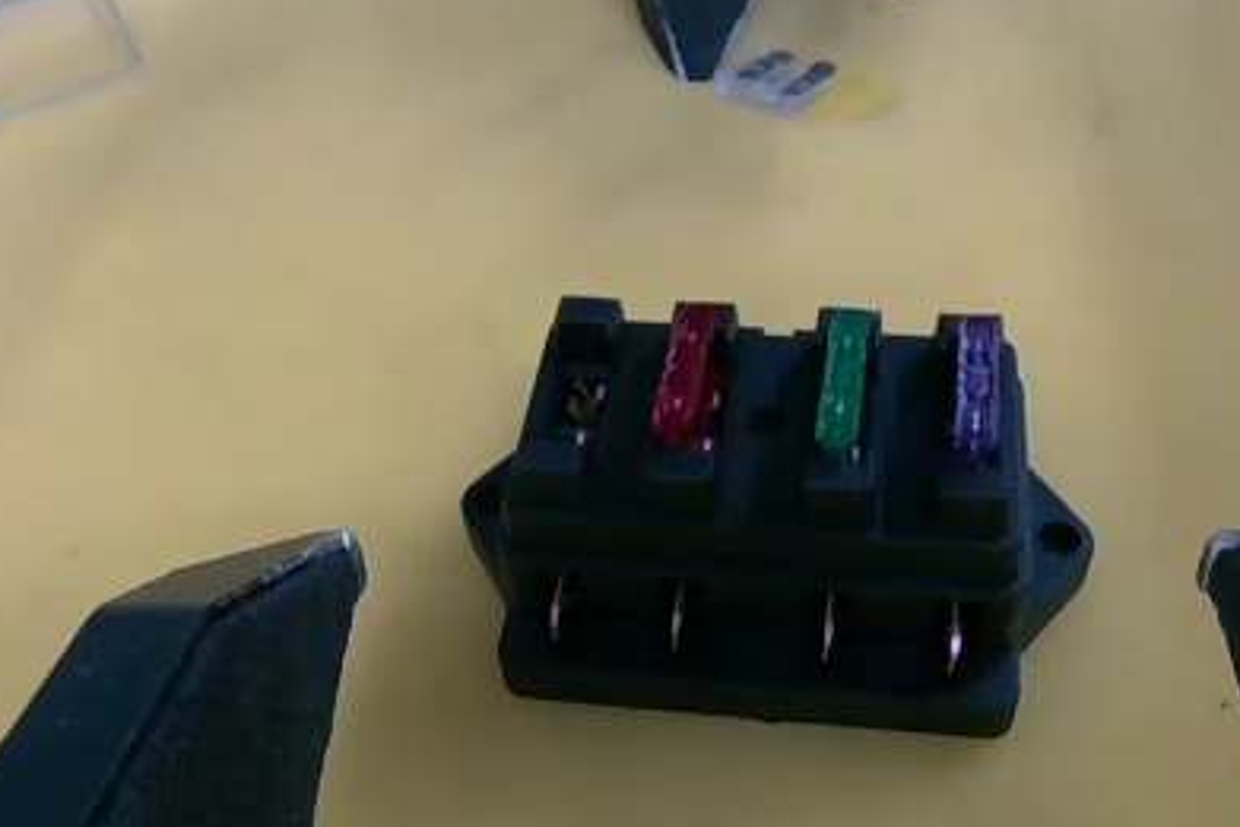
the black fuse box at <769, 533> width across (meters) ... 0.05
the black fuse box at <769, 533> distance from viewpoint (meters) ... 0.14
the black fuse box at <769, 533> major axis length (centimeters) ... 8
